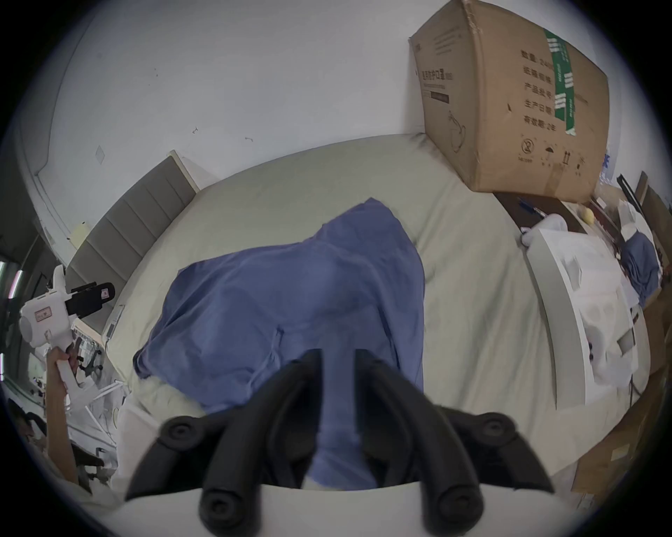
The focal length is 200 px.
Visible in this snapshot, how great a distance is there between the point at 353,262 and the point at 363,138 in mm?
818

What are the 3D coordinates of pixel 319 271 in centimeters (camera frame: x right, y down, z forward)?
(-2.7, 0.4, 33.7)

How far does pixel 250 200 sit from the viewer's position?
26.25 inches

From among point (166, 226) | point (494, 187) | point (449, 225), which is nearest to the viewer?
point (449, 225)

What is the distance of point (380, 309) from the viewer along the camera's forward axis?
269 millimetres

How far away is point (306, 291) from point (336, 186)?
359mm

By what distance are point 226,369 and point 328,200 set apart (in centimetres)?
44.7

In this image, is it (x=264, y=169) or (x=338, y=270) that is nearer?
(x=338, y=270)

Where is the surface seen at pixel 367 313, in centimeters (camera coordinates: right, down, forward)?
(4.5, 6.2, 27.3)

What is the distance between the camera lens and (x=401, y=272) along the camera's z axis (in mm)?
297

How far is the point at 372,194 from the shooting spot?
47.6 cm

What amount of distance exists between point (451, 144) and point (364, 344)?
25.13 inches

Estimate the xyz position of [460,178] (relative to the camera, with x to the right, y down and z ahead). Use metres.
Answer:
(0.353, -0.257, 0.455)

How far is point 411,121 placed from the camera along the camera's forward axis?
75.8 centimetres

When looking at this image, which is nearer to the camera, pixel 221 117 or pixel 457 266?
pixel 457 266

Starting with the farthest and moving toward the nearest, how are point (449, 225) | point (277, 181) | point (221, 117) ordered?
1. point (221, 117)
2. point (277, 181)
3. point (449, 225)

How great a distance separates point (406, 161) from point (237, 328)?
0.662m

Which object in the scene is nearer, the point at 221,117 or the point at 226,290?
the point at 226,290

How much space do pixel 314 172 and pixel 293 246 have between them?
1.331 ft

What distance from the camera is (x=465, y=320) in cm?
23.3

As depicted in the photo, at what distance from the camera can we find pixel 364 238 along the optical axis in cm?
36.3

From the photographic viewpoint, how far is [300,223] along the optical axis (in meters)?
0.470

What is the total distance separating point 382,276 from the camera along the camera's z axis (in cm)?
29.9
